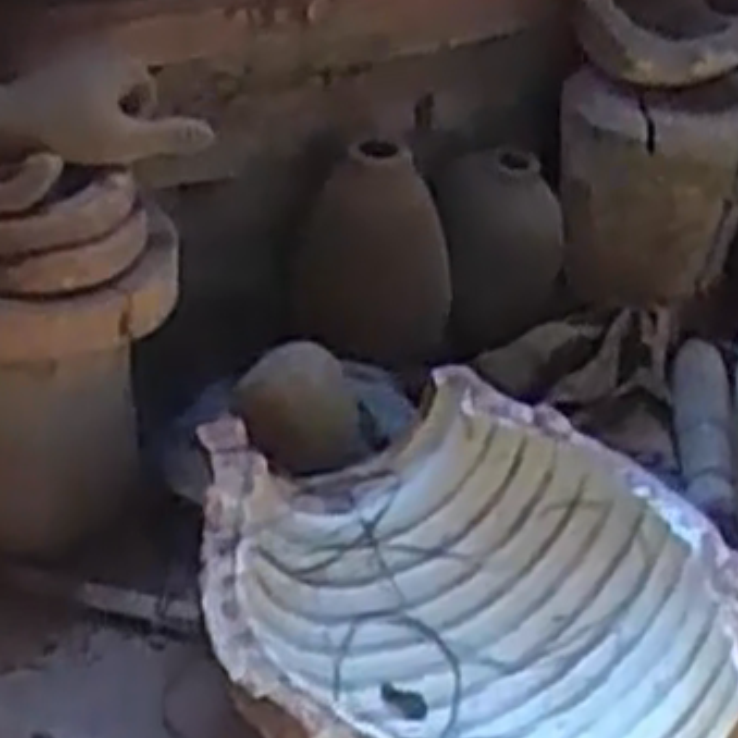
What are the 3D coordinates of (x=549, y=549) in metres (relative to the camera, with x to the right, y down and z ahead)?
(0.122, 0.121, 1.075)

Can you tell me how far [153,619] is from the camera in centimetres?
108.7

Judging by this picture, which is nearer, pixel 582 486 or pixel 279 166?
pixel 582 486

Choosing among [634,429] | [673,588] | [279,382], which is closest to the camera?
[673,588]

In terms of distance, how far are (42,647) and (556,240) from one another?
562 mm

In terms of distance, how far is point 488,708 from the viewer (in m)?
1.04

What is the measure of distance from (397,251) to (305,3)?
0.21m

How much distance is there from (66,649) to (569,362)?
480 millimetres

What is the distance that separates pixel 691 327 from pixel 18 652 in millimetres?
649

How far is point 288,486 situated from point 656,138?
431 mm

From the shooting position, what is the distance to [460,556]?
108.9cm

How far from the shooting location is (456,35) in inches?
50.42

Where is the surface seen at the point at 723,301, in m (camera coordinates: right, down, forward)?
(0.305, -0.059, 1.358)

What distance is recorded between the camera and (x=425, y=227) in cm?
125.1

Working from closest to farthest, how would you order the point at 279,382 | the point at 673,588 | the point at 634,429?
the point at 673,588, the point at 279,382, the point at 634,429

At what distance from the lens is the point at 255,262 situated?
4.249 feet

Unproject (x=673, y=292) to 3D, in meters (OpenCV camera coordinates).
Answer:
(0.264, -0.067, 1.363)

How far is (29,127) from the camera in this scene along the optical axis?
1.06m

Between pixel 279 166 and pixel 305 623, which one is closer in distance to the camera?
pixel 305 623

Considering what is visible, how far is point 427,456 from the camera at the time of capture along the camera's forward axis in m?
1.10

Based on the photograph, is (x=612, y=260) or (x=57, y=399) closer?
(x=57, y=399)

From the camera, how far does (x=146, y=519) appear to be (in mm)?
1300

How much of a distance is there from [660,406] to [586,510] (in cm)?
26.6
